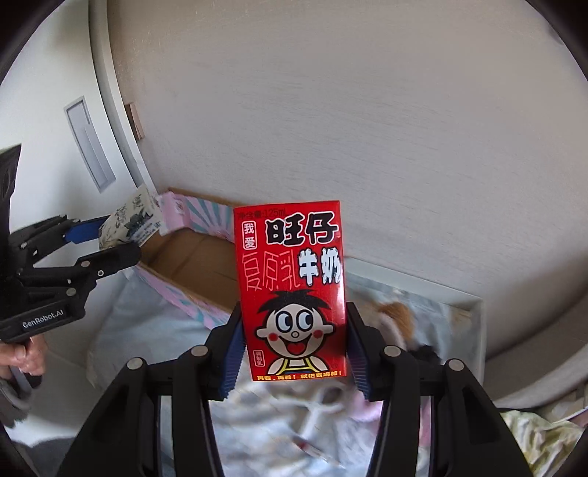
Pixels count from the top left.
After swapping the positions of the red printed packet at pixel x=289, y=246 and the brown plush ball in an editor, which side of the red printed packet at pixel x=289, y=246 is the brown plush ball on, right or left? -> left
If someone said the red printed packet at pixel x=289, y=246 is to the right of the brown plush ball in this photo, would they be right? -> no
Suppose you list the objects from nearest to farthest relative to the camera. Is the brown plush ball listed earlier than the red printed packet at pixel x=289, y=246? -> no
